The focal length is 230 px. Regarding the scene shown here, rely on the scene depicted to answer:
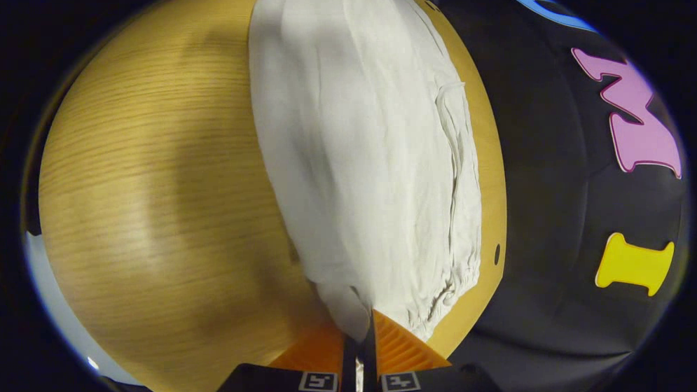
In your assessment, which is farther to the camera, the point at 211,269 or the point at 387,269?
the point at 387,269

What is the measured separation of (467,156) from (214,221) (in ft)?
0.996

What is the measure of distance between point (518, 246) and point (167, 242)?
32.62 inches

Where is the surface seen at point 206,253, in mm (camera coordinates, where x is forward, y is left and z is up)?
(85, 66, -28)

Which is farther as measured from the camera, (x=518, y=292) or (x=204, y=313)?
(x=518, y=292)

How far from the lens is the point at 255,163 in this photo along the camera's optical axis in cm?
10.6

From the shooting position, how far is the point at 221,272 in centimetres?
8.9

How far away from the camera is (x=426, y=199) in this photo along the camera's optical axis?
19.2 centimetres

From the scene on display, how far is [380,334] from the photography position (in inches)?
3.79

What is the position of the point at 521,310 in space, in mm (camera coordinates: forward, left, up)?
(483, -577, -414)

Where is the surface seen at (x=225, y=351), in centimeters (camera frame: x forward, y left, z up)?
(7.9, 6.9, -9.3)

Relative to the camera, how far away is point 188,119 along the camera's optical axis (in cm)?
8.1

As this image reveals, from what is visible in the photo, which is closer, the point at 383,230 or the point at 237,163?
the point at 237,163

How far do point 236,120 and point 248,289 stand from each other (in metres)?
0.098

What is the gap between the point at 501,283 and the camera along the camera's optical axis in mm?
581

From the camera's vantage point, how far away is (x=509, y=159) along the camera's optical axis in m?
0.587

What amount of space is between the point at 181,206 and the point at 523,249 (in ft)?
2.723

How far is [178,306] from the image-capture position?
0.070 meters

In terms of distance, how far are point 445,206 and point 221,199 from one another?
7.91 inches

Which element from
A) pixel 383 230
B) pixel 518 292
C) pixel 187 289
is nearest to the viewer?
pixel 187 289

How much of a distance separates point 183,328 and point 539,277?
33.73 inches

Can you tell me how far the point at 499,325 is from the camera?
0.510 meters

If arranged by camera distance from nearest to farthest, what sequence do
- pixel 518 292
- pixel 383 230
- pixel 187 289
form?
pixel 187 289
pixel 383 230
pixel 518 292
